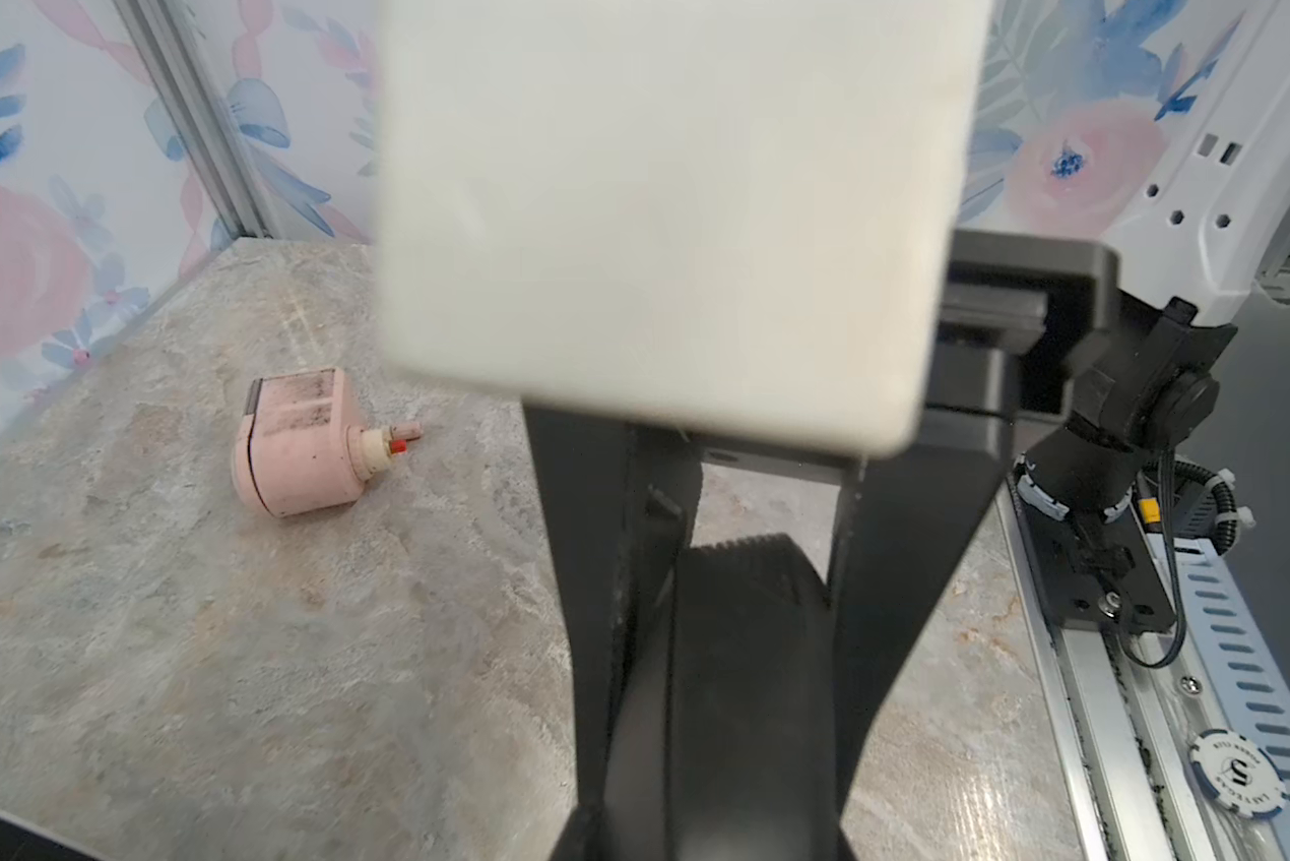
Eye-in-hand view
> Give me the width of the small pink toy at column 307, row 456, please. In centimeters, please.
12.0 centimeters
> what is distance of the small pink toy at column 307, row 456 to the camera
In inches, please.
16.5 inches
